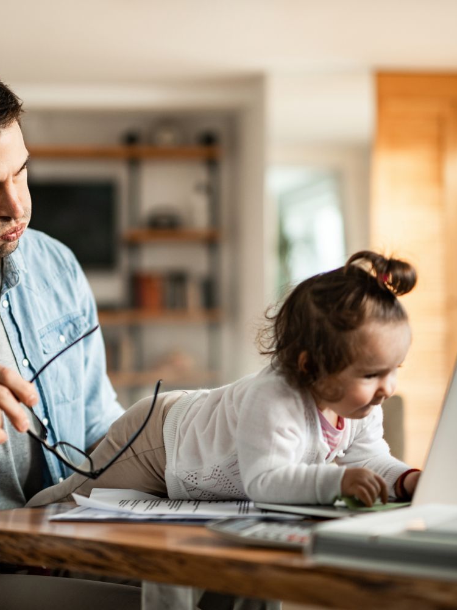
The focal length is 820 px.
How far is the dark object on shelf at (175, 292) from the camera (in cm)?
678.5
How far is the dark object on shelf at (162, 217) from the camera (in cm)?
682.8
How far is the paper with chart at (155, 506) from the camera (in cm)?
95.5
